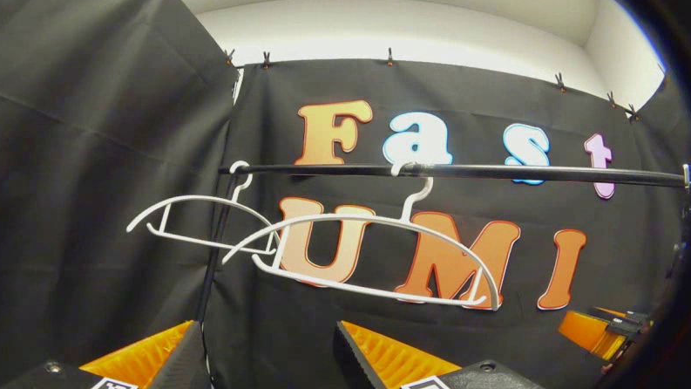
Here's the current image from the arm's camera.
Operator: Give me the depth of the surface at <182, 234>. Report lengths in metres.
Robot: 0.799 m
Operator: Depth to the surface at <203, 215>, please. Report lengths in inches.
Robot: 35.5 in
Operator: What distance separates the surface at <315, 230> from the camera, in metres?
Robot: 0.881 m
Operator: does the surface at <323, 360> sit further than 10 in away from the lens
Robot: yes
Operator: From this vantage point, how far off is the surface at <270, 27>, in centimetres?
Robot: 195.2 cm
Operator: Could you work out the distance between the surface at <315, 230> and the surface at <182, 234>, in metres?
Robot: 0.448 m
